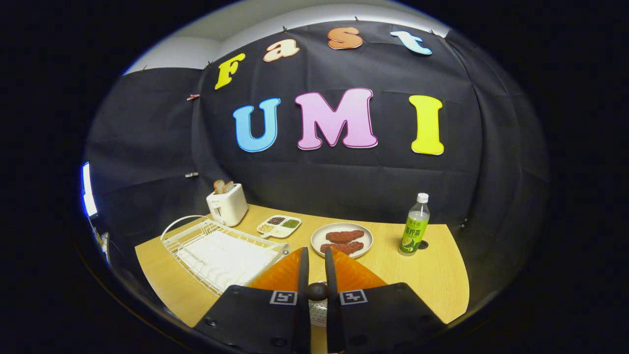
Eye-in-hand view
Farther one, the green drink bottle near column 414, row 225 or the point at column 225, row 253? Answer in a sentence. Ranking the green drink bottle near column 414, row 225 and the point at column 225, row 253 by depth, the farther comes out as the point at column 225, row 253.
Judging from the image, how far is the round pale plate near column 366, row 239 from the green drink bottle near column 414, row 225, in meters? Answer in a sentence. Going straight from the round pale plate near column 366, row 239 to the green drink bottle near column 414, row 225 covers 0.176 meters.
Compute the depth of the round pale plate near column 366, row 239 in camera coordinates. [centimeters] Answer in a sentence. From where the picture was taken, the round pale plate near column 366, row 239 is about 46.1 centimeters away.
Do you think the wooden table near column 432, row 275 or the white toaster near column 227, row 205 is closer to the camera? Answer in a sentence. Between the wooden table near column 432, row 275 and the white toaster near column 227, row 205, the one that comes first in depth is the wooden table.
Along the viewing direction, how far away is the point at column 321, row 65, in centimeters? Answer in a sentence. The distance from the camera to the point at column 321, row 65 is 52.9 centimeters.
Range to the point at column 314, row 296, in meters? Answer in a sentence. Relative to the camera, the point at column 314, row 296 sits at a depth of 0.072 meters.
